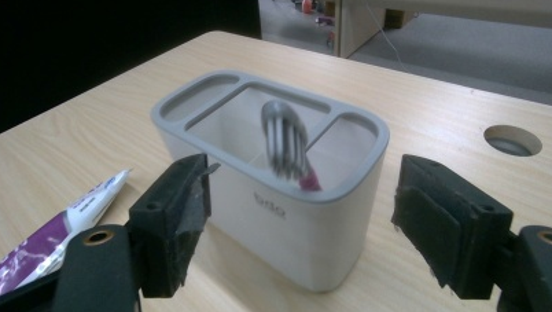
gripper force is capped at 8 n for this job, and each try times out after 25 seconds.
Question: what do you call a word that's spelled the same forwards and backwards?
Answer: it's called a palindrome.

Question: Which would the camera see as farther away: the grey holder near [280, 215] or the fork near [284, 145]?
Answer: The grey holder.

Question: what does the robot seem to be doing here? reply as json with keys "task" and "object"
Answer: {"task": "moving cutlery into or out of a holder", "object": "fork"}

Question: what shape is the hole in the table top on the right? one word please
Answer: round

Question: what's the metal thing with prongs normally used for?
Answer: it's used for picking up food and eating it.

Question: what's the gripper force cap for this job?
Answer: 8 n

